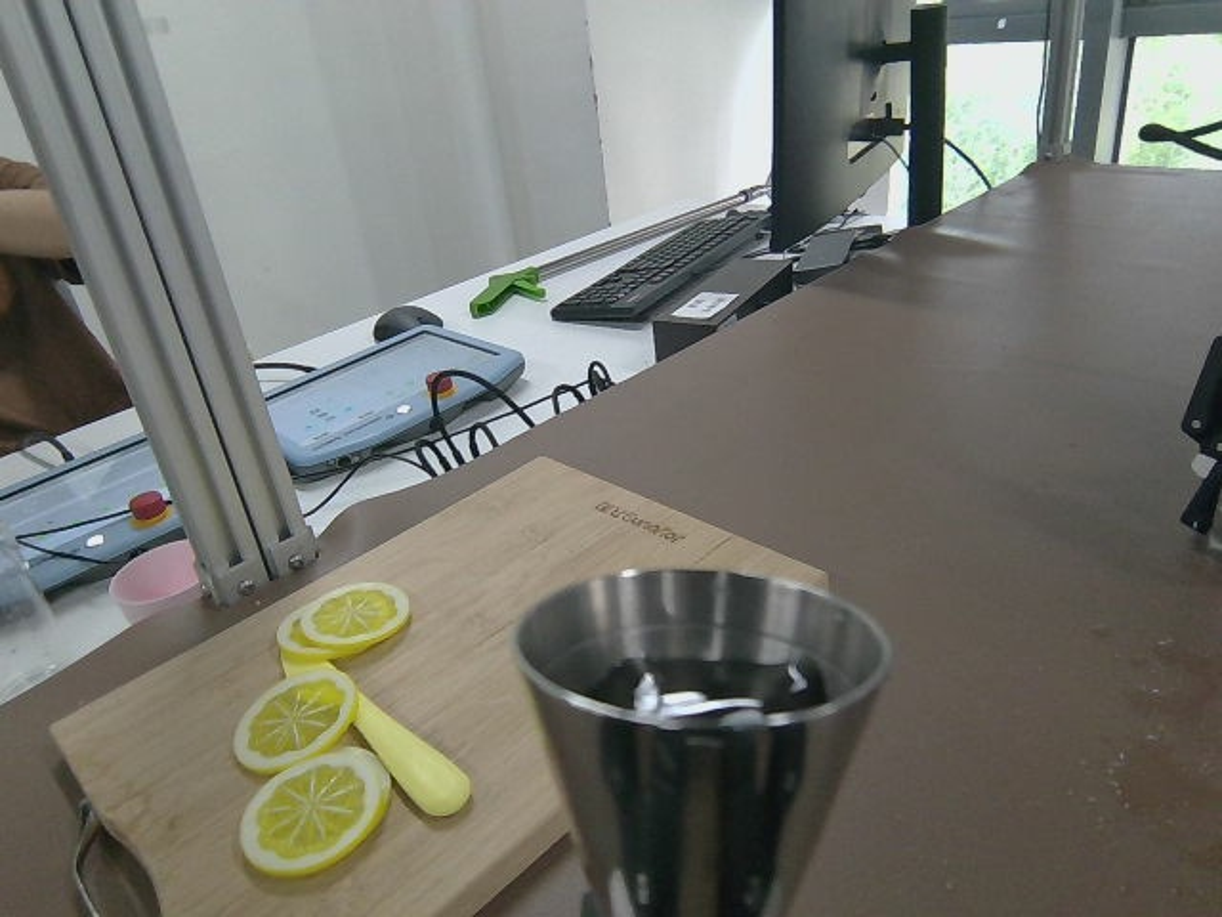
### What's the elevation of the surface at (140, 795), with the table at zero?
about 1.6 centimetres

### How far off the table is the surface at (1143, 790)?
about 0.0 centimetres

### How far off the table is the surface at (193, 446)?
about 10.4 centimetres

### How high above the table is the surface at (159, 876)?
about 1.7 centimetres

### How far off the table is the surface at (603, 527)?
about 1.6 centimetres

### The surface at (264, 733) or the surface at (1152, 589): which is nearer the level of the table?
the surface at (1152, 589)

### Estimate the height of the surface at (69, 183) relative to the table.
about 25.2 centimetres

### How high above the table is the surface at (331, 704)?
about 2.5 centimetres

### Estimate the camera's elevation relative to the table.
about 30.8 centimetres

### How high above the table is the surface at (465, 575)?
about 1.7 centimetres

